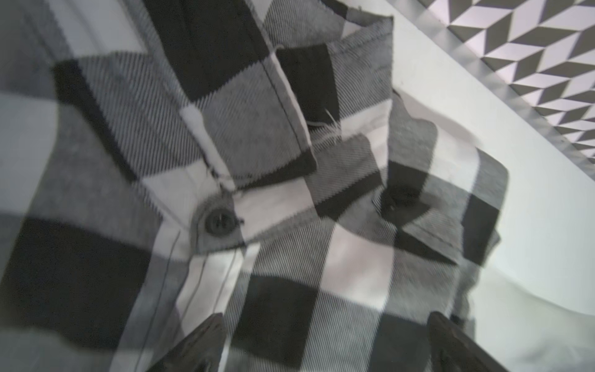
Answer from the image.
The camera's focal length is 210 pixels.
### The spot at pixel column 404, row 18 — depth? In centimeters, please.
17.6

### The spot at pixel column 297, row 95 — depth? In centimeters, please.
12.3

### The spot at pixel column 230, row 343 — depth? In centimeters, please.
11.8

